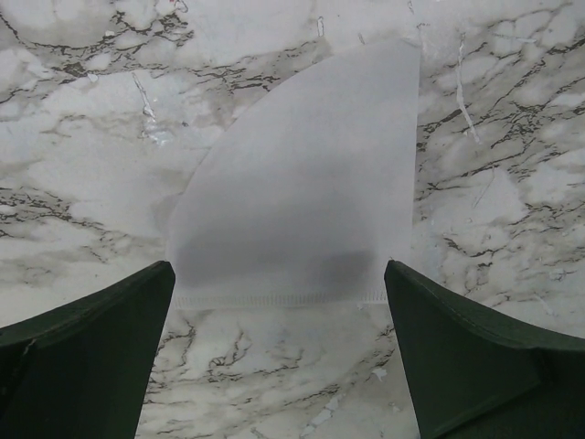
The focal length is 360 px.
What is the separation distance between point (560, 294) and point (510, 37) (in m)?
0.127

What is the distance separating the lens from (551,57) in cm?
14.4

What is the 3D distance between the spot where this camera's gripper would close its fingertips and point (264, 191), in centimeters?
3.4

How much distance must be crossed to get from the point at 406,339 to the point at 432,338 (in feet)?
0.080

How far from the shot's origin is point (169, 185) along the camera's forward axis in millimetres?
153

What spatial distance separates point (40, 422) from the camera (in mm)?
72

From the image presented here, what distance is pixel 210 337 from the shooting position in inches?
7.01

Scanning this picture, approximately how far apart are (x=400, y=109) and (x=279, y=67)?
53 mm

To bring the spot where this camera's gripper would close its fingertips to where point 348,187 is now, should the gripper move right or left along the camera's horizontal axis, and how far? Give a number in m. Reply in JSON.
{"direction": "right", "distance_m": 0.030}

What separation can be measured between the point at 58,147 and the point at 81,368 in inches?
3.96

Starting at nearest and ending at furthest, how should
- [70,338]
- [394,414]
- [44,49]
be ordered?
[70,338] → [44,49] → [394,414]

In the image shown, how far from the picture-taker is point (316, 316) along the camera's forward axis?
17.7 centimetres

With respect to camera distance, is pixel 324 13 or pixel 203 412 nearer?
pixel 324 13

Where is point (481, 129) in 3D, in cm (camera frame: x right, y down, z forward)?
(7.9, -4.0, 15.2)

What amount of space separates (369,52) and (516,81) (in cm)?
6.3

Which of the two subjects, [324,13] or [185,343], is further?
[185,343]

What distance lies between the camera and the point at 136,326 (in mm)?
115

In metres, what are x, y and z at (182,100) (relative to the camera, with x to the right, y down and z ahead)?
(-0.045, -0.049, 0.142)

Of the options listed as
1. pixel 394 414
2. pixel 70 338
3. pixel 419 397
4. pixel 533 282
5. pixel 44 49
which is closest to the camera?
pixel 70 338

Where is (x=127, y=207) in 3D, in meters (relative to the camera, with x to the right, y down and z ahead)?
(-0.073, -0.007, 0.155)

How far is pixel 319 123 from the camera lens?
0.148m

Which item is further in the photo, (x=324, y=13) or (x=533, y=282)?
(x=533, y=282)

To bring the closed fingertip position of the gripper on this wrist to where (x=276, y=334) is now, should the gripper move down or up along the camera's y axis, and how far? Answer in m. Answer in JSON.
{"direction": "down", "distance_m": 0.036}

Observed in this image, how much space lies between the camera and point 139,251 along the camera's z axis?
0.162 meters

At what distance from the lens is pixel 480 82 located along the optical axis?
0.146 m

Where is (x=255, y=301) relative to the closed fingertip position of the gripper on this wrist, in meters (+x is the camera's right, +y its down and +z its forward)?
(-0.013, 0.018, 0.024)

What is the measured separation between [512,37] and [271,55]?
0.316ft
